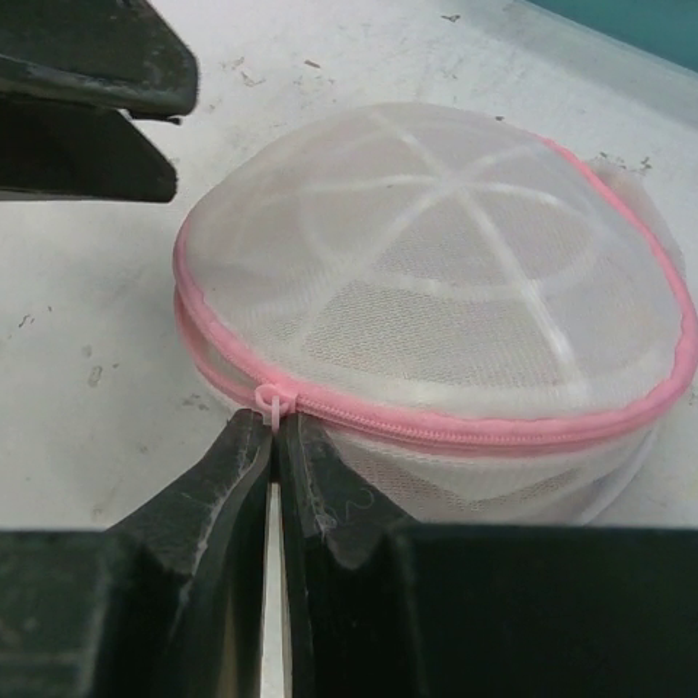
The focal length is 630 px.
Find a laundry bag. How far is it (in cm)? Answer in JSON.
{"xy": [434, 294], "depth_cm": 15.6}
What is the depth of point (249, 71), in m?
0.412
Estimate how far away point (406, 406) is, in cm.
14.1
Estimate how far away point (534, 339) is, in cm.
15.0
